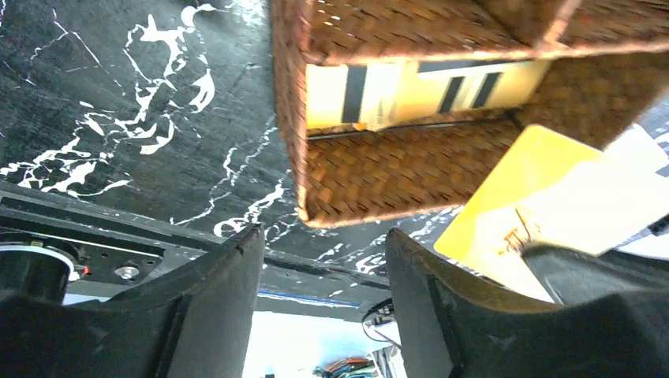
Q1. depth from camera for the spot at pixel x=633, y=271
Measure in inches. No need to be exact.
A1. Around 5 in.

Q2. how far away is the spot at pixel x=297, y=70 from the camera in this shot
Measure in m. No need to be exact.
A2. Maybe 0.12 m.

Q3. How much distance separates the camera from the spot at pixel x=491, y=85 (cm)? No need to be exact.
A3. About 23 cm.

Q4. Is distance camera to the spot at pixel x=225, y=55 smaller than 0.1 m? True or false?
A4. False

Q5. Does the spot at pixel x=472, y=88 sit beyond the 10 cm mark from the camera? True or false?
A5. True

